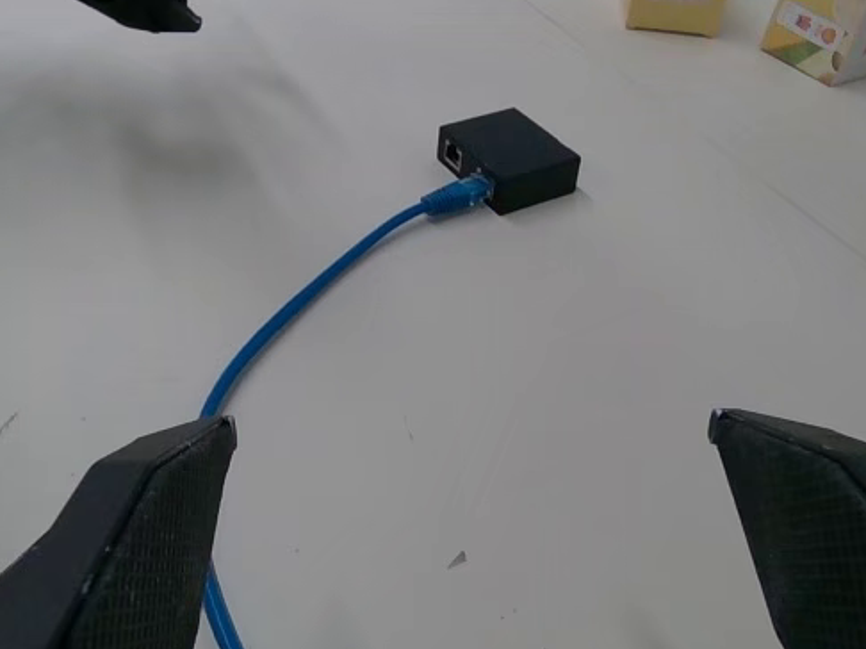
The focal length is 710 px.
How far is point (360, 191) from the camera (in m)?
0.325
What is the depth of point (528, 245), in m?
0.304
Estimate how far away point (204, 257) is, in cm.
28.9
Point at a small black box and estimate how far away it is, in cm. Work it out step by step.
Location: (503, 148)
Endpoints: (468, 120), (553, 199)
Size in pixels = √((553 - 468)² + (199 - 120)²) = 116 px
Actual size ≈ 5.7 cm
Depth = focal length · actual size / size in pixels = 710 · 5.7 / 116 = 34.9 cm
